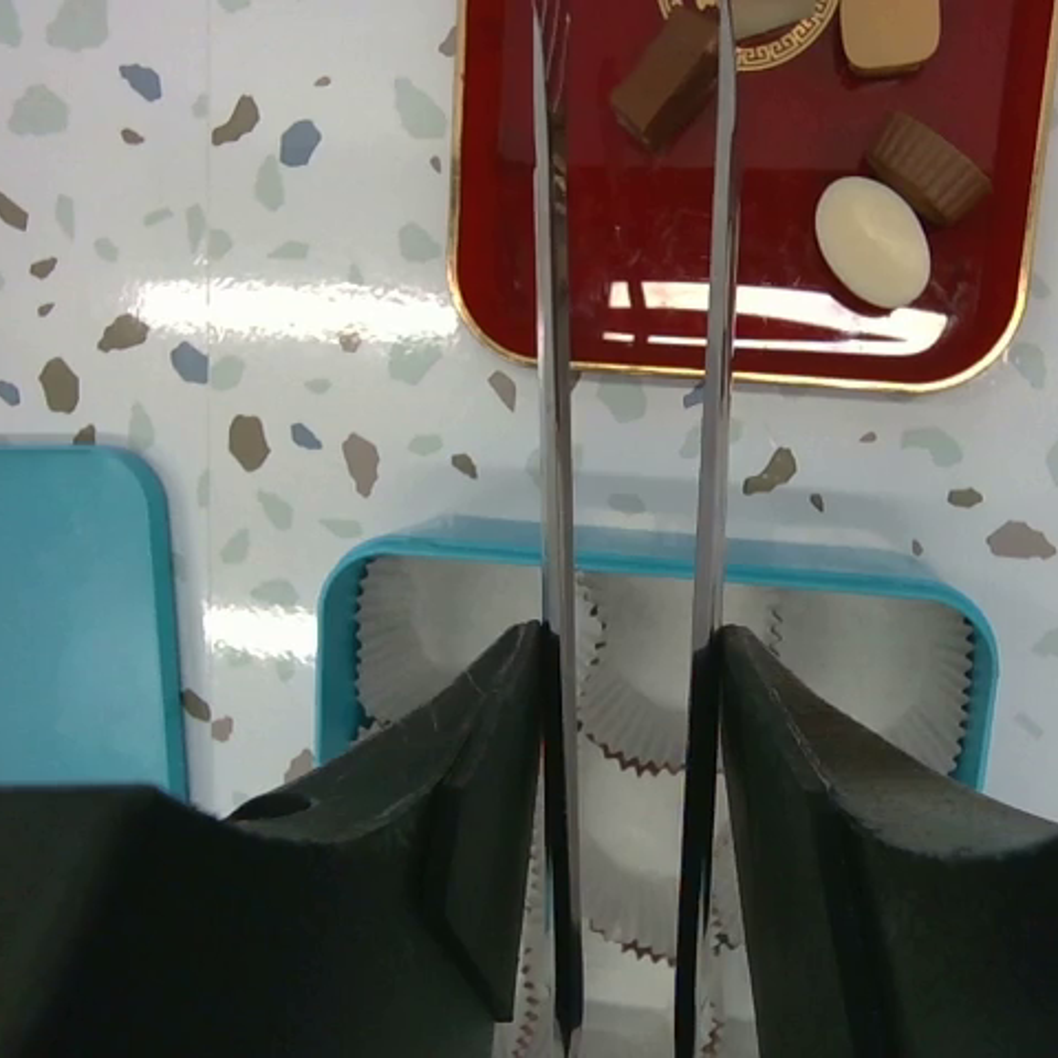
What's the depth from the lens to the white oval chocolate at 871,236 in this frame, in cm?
Around 24.3 cm
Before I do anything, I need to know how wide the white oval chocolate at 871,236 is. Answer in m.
Around 0.028 m
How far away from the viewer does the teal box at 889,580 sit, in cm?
Around 22.5 cm
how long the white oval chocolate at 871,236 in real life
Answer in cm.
Around 3.9 cm
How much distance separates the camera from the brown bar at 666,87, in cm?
Around 24.3 cm
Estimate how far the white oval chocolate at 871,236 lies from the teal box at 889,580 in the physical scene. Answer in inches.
Around 3.8 in
